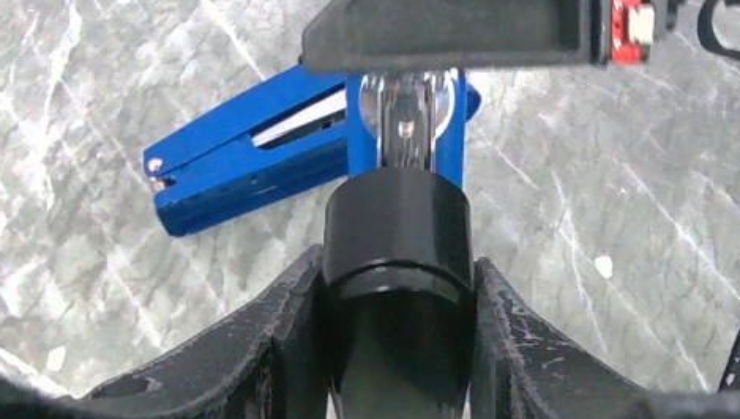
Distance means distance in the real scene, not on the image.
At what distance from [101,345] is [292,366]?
225mm

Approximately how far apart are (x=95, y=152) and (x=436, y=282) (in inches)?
9.77

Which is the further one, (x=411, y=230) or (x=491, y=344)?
(x=411, y=230)

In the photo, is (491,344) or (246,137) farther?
(246,137)

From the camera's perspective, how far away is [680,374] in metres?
0.305

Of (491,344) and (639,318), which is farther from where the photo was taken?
(639,318)

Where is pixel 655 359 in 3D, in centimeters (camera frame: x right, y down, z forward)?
(13.3, 7.0, 30.7)

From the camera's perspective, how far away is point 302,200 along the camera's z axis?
1.051ft

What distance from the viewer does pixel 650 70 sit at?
1.202ft

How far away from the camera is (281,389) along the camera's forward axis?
90 millimetres

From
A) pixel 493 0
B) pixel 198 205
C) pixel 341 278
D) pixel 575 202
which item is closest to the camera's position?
pixel 341 278

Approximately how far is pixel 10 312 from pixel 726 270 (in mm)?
326

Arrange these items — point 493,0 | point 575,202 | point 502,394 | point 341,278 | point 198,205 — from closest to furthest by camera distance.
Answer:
point 502,394 < point 341,278 < point 493,0 < point 198,205 < point 575,202

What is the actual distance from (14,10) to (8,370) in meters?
0.174

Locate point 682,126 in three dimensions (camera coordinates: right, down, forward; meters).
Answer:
(0.170, -0.045, 0.355)

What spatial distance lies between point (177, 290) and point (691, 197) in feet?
0.836

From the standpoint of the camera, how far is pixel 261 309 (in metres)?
0.111

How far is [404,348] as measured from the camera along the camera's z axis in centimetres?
11.9

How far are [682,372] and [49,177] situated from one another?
0.985 feet

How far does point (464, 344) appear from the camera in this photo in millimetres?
119

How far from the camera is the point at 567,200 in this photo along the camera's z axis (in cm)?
33.3

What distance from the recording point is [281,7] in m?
0.359

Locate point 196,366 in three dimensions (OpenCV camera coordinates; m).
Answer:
(-0.021, 0.019, 0.088)
